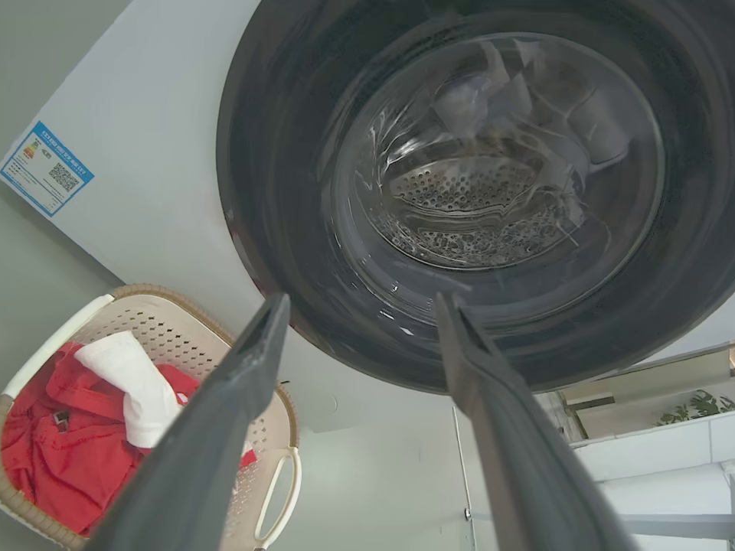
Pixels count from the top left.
| the surface at column 37, row 243 depth beyond the surface at column 66, row 383 | 93 millimetres |
| the surface at column 691, row 227 distance from viewpoint | 321 millimetres |
| depth at the surface at column 44, row 431 | 335 millimetres |
| depth at the surface at column 336, row 315 | 434 millimetres |
| the surface at column 525, row 304 distance to camera | 440 millimetres |
| the surface at column 206, row 249 z-depth | 433 millimetres |
